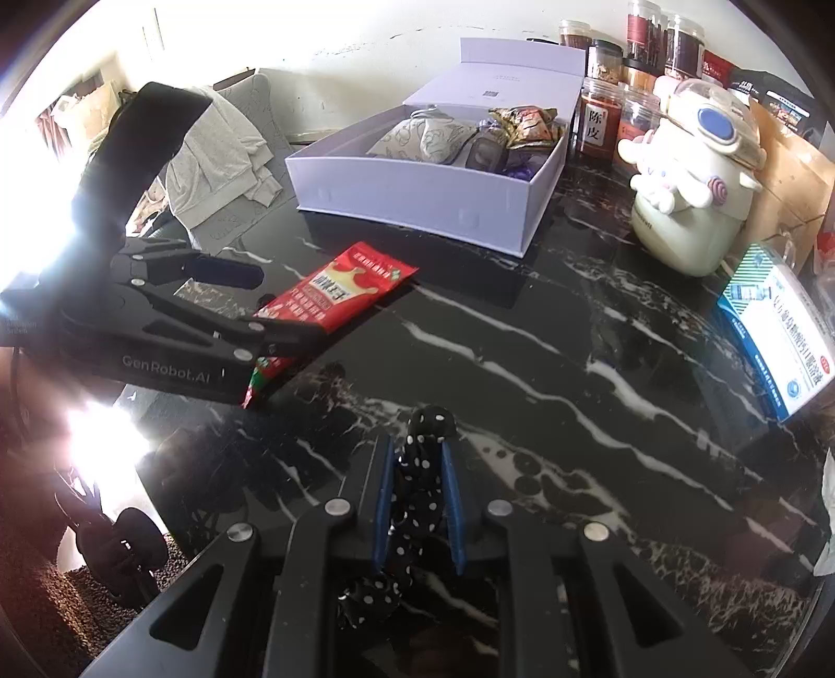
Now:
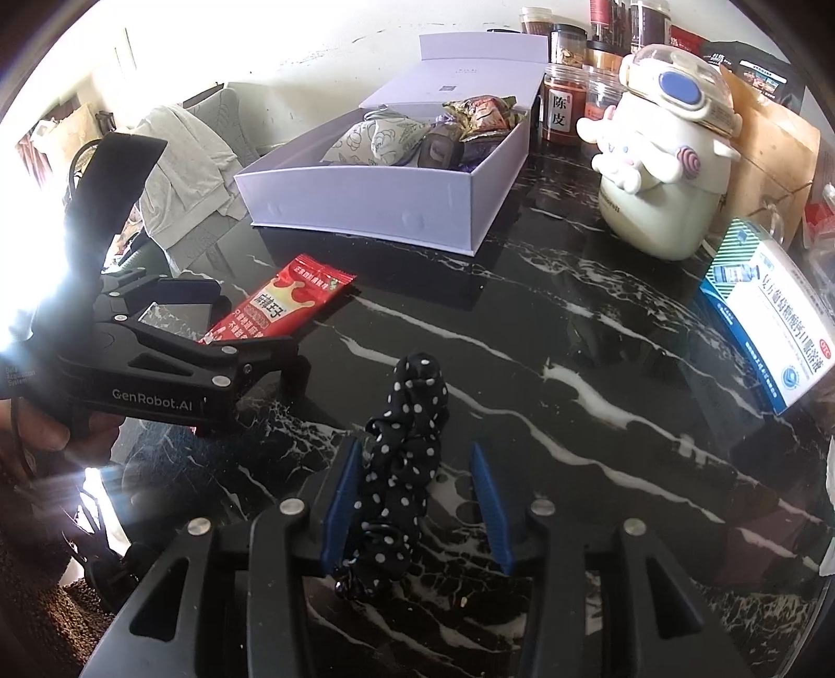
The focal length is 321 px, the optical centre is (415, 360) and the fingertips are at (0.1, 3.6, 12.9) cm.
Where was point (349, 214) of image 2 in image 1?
[403, 207]
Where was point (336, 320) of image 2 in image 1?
[397, 306]
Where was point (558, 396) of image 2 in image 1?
[599, 387]
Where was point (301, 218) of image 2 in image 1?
[352, 206]
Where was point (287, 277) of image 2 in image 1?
[347, 262]
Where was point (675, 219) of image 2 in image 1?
[700, 240]
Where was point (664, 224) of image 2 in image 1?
[691, 243]
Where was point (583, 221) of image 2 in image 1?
[615, 233]
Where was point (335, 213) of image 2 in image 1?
[388, 205]
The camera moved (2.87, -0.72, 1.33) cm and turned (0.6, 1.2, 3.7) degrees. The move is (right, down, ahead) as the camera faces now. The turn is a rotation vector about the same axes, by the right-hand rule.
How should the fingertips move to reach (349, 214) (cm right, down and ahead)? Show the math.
In image 1: (403, 207)
Lens distortion: too large to triangulate
Depth by eye ≈ 21.8 cm
Right of the camera ≈ -4.9 cm
Down from the camera ≈ -10.9 cm
From the fingertips = (right, down, depth) - fingertips = (-4.9, -10.9, 21.8) - (0.1, 3.6, 12.9) = (-5.0, -14.5, 8.9) cm
Between the fingers? no
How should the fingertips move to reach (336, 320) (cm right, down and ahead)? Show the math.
In image 1: (397, 306)
Lens distortion: small
Corrected for the turn = (397, 306) rotated by (-0.6, -1.2, -3.7) degrees = (387, 311)
Disparity in x = 387 - 336 = 51 px
Pixels from centre = 387 - 415 = -28 px
Depth = (focal length · move right - pixels from centre · move ahead) / disparity = (321 · 2.87 - (-28) · 1.33) / 51 = (921.27 - (-37.24)) / 51 = 958.51 / 51 = 18.8 cm
Right of the camera = (x - centre x) · depth / focal length = (336 - 415) · 18.8 / 321 = -4.6 cm
Down from the camera = (y - centre y) · depth / focal length = (320 - 360) · 18.8 / 321 = -2.3 cm
From the fingertips = (right, down, depth) - fingertips = (-4.6, -2.3, 18.8) - (0.1, 3.6, 12.9) = (-4.7, -5.9, 5.9) cm
Between the fingers? no
